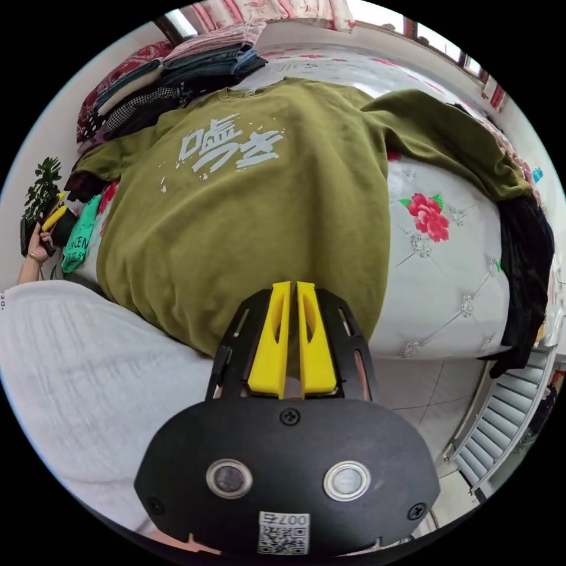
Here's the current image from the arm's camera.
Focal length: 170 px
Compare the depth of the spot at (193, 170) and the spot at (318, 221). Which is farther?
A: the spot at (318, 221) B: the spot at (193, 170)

B

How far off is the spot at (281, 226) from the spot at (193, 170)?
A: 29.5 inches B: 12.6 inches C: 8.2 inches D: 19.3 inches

B

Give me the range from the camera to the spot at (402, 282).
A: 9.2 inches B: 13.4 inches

A

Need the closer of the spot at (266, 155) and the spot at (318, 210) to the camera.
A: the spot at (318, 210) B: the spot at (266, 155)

A

